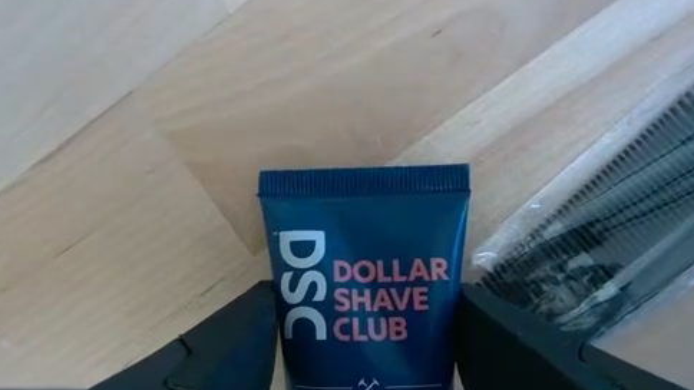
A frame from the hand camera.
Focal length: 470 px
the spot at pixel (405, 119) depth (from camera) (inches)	3.9
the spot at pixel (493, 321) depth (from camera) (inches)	3.3
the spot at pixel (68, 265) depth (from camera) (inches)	3.9
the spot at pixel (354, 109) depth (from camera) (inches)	3.9
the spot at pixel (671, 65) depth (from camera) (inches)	4.0
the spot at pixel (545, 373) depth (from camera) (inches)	2.7
